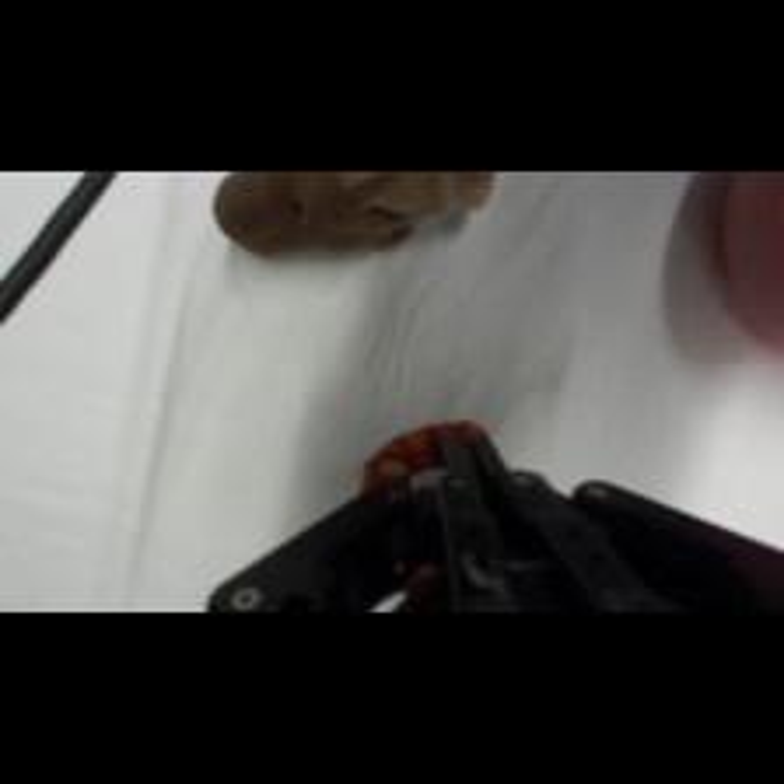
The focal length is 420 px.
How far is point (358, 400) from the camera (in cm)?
23.1
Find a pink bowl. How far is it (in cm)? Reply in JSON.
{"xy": [743, 246], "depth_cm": 20.3}
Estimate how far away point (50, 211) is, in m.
0.210
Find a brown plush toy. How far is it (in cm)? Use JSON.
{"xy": [351, 208], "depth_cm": 17.0}
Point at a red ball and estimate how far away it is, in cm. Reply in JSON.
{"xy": [418, 460], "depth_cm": 15.4}
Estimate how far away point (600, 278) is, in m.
0.227
